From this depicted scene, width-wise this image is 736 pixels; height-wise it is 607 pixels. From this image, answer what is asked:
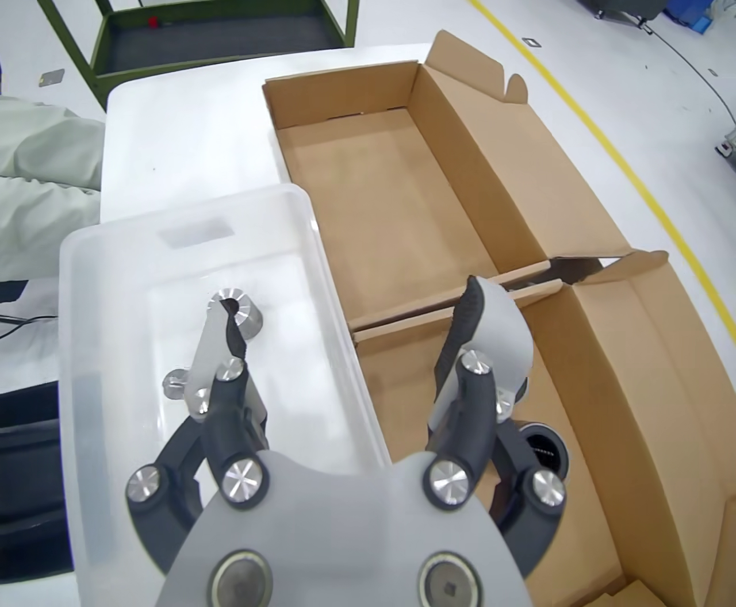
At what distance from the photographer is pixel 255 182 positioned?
0.350 metres

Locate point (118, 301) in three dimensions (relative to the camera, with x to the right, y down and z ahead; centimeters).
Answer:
(-24.8, 0.9, 27.1)

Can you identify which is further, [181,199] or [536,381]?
[181,199]

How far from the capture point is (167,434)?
246 mm

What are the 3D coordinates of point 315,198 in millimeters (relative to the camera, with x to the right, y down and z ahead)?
(-58, -119, 346)

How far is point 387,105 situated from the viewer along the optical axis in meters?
0.401

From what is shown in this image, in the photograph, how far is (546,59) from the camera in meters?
1.675

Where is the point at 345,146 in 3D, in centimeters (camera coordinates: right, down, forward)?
(-2.2, -20.2, 37.8)

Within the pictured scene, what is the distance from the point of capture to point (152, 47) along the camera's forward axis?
68.5 centimetres

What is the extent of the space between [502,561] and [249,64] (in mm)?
605

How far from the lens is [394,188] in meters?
0.360

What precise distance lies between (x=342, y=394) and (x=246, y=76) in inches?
19.36

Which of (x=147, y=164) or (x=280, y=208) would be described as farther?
(x=147, y=164)

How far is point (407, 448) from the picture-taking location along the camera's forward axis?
0.256 metres

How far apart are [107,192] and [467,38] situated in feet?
7.205

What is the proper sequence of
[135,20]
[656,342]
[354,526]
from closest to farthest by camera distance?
[354,526] < [656,342] < [135,20]

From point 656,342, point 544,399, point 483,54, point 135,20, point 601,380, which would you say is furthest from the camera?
point 135,20

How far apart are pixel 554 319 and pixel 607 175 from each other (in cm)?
160.8

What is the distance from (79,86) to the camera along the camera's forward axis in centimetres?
113.5

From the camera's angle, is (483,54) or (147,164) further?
(483,54)

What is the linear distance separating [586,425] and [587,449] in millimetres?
26

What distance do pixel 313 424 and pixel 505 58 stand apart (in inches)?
89.13

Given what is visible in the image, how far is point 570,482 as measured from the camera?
0.256 meters
